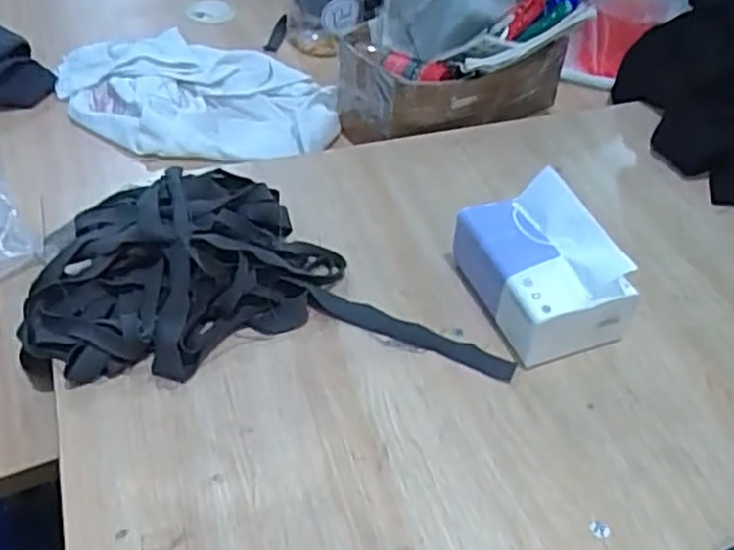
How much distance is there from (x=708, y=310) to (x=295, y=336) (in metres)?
0.328

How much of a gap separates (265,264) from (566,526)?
0.874ft

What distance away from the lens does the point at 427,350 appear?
523 mm

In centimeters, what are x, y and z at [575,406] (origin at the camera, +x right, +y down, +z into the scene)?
(14.3, 9.0, 49.8)

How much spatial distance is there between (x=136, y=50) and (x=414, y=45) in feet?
0.963

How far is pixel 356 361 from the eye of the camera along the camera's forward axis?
51.4 cm

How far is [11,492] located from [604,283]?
418 millimetres

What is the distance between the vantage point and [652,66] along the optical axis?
78.2 centimetres

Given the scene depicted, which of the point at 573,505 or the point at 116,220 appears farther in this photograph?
the point at 116,220

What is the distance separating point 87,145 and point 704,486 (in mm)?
636

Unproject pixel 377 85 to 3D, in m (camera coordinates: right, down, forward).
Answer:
(0.010, -0.183, 0.702)

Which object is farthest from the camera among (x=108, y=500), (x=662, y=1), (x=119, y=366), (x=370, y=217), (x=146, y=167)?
(x=662, y=1)

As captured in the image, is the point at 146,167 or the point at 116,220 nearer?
the point at 116,220

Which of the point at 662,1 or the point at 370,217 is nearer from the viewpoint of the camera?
the point at 370,217

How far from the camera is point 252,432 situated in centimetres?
46.7

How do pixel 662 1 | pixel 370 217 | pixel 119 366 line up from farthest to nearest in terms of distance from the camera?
pixel 662 1 > pixel 370 217 > pixel 119 366

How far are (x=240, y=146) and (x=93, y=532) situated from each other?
42.2cm

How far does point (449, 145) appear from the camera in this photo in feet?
2.309

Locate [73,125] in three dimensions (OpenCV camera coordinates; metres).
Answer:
(-0.304, -0.155, 0.754)

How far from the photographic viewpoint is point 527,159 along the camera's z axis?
0.688 m

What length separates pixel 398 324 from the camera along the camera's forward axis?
0.535m

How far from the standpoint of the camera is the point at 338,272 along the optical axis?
556 millimetres

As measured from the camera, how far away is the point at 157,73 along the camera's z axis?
75.7 centimetres
